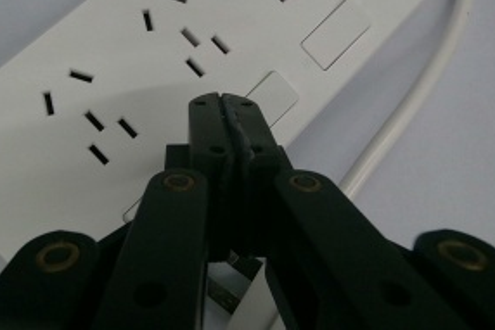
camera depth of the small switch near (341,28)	0.144 metres
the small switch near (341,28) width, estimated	0.014 metres
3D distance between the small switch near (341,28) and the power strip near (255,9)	0.035 metres
